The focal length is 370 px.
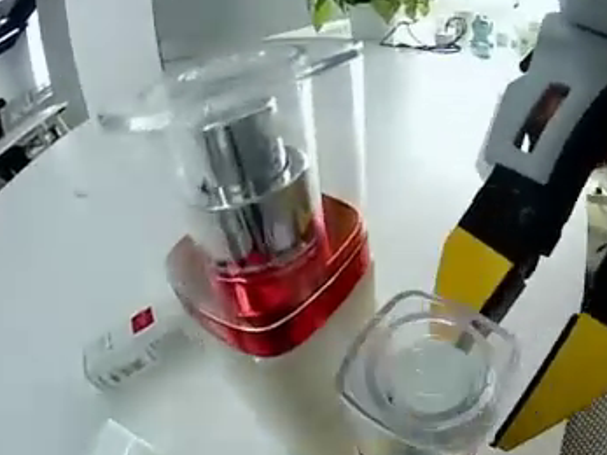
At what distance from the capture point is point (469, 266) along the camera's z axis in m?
0.092

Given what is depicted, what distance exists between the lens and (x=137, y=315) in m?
0.212

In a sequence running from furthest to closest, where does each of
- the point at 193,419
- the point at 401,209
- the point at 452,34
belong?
1. the point at 452,34
2. the point at 401,209
3. the point at 193,419

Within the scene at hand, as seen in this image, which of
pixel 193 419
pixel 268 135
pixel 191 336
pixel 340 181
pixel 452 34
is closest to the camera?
pixel 268 135

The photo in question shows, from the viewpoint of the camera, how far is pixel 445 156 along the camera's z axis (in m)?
0.361

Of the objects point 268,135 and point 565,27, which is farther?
point 565,27

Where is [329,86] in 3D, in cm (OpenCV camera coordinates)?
(3.0, -24.4, 60.9)

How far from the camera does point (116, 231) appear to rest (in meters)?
0.357

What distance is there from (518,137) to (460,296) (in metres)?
0.050

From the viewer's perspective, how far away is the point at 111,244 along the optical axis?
34.2 cm

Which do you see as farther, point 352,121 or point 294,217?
point 352,121

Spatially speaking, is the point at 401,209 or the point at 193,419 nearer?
the point at 193,419

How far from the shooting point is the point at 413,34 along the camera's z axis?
37.85 inches

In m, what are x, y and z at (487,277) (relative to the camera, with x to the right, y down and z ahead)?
(0.048, 0.012, 0.088)

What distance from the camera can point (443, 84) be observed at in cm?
58.4

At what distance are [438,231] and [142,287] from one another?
0.771 ft

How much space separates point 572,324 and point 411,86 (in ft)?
1.901

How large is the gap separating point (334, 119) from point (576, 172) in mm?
410

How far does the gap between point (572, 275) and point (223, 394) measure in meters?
0.245

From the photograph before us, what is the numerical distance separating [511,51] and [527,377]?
3.605 ft

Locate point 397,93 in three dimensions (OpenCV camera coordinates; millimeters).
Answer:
(132, -215, 545)

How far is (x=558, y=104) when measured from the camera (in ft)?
0.280

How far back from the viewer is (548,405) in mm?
68
